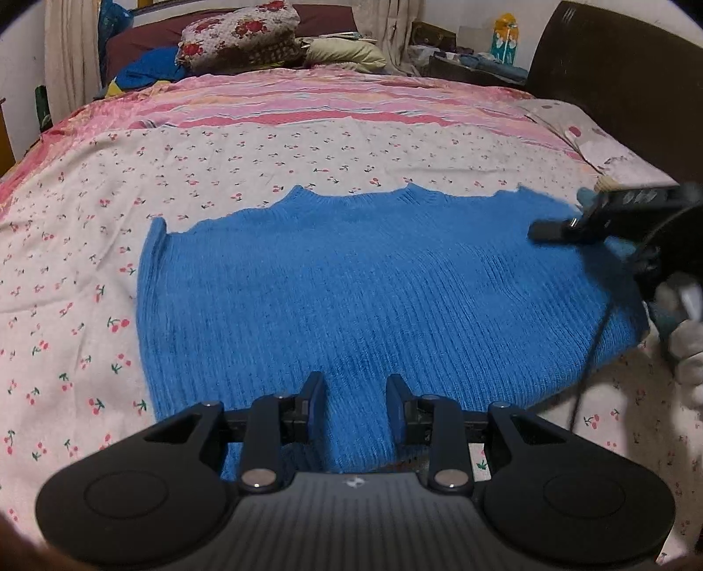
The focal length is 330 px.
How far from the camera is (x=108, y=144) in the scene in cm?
34.9

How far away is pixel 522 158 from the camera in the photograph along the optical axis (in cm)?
52.8

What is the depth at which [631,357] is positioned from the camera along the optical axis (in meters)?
0.23

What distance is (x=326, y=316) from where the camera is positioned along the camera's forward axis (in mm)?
183

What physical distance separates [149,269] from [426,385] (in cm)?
18.8

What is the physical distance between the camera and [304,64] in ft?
4.22

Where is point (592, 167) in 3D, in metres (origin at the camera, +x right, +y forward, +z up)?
(0.632, 0.645, 0.367)

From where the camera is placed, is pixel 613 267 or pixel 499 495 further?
pixel 613 267

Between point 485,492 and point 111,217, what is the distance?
1.208 ft

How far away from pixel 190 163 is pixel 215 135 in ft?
0.28

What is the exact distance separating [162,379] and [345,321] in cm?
10.6

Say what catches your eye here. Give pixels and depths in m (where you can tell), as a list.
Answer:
- cherry-print bed sheet (307,153): 0.406 m
- dark headboard (615,88)
- blue knit sweater (374,281): 0.200 m

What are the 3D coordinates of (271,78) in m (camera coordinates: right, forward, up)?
(-0.243, 0.764, 0.658)

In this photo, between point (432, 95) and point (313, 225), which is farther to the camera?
point (432, 95)

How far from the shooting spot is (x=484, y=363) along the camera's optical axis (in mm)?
164

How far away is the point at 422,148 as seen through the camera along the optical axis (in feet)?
1.51

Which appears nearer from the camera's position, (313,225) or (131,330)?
(131,330)

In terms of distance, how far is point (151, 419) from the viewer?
6.00 inches
